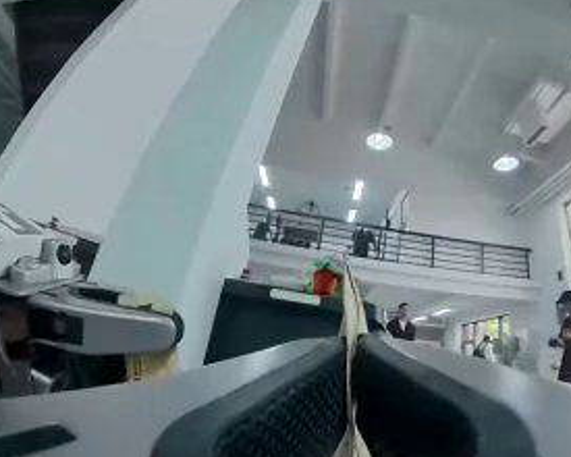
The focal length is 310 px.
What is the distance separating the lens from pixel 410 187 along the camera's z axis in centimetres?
709.3

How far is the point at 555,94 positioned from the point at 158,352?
633.3 cm

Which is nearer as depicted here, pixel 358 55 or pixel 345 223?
pixel 358 55

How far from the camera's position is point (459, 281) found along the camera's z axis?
615.7 centimetres

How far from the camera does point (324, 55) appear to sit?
18.854 feet

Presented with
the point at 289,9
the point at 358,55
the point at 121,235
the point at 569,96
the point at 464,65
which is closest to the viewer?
the point at 121,235

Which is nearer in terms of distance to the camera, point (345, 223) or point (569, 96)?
point (569, 96)

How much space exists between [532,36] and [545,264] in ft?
21.958

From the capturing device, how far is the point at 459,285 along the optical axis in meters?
6.139

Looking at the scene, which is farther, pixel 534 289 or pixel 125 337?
pixel 534 289

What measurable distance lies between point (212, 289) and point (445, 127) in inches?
277.14

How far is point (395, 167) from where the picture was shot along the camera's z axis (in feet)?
23.819

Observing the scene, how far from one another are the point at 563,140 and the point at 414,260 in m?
4.205

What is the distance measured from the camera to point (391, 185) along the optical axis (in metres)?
7.178

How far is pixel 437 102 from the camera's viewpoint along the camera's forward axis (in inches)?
231.01

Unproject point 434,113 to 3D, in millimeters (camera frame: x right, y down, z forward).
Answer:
(3287, -2550, 6140)

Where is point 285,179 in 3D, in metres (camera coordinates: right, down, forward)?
(-0.020, -1.235, 8.007)

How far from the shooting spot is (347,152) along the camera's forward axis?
7.505 metres

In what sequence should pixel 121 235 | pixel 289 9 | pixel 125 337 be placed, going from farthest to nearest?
pixel 289 9 → pixel 121 235 → pixel 125 337

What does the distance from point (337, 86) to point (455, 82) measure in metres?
2.592

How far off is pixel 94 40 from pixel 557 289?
7.876 m

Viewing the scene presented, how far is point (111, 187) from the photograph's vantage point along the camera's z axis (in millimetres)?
1693

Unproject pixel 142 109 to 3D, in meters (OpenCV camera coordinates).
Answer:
(-0.874, -0.680, 1.765)
